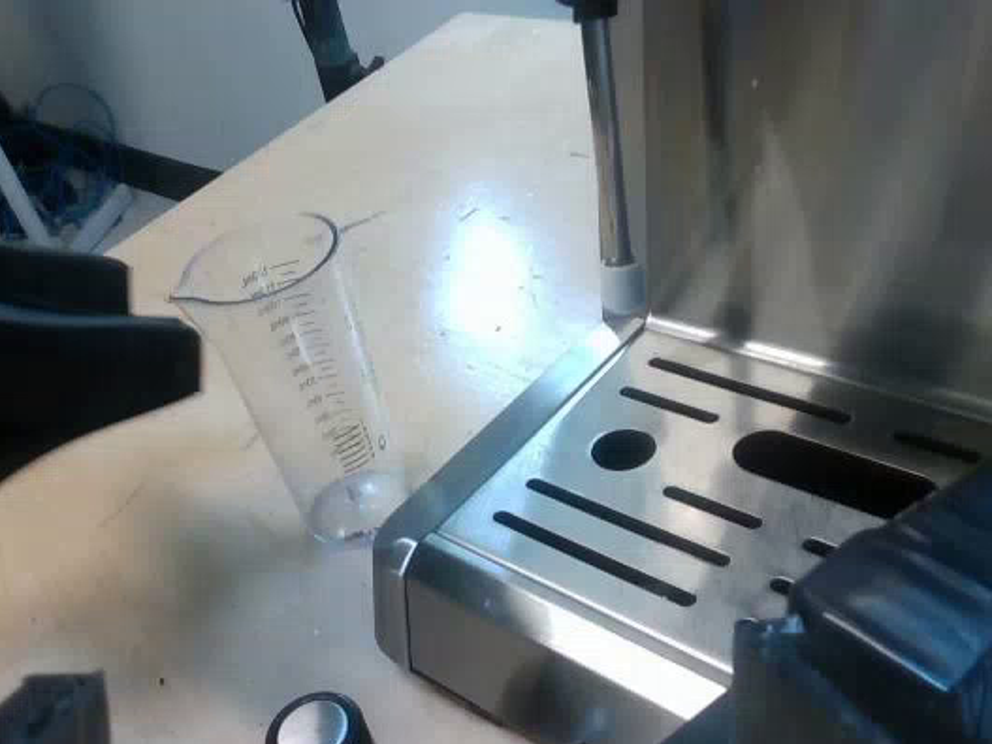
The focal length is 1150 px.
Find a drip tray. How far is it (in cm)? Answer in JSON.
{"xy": [580, 594], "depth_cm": 30.1}
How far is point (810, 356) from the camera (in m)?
0.344
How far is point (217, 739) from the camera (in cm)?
36.9
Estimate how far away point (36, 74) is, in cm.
241.7
